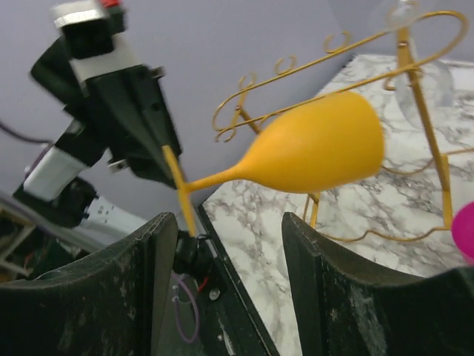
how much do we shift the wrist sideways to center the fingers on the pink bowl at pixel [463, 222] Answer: Best guess: 263 millimetres to the right.
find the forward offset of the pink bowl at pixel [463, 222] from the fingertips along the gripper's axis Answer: Around 92 millimetres to go.
